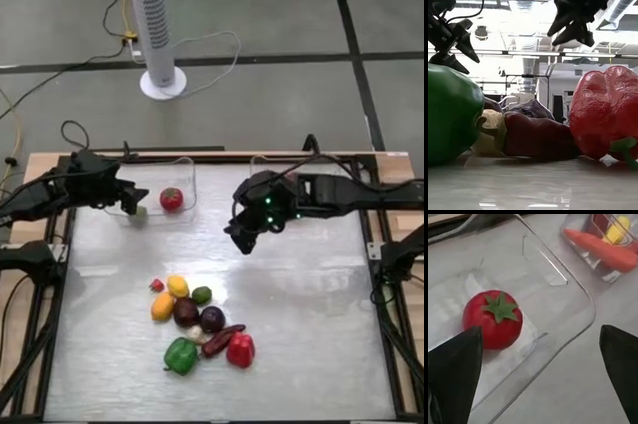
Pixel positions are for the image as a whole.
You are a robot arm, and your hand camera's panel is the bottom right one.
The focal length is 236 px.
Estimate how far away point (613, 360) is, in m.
0.09
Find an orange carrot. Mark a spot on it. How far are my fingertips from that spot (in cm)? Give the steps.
Where the fingertips would meet: at (542, 337), depth ≈ 11.0 cm
Orange carrot: at (606, 244), depth ≈ 41.9 cm
Forward = object depth - fingertip depth = 41.9 - 11.0 = 30.9 cm
Right of the fingertips ≈ 14.3 cm
Down from the fingertips ≈ -11.1 cm
Straight-line distance = sqrt(forward^2 + right^2 + down^2) = sqrt(30.9^2 + 14.3^2 + (-11.1)^2) = 35.8 cm
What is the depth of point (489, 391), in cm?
27.4
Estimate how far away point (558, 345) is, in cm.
34.0
